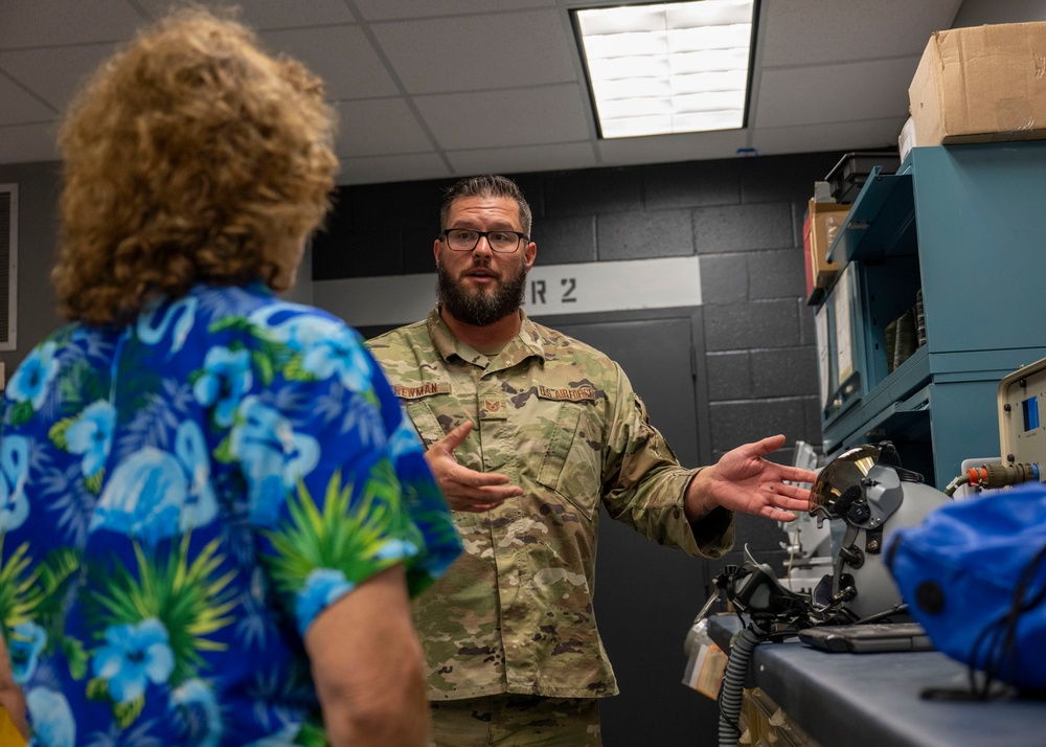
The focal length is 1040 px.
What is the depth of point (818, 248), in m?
3.33
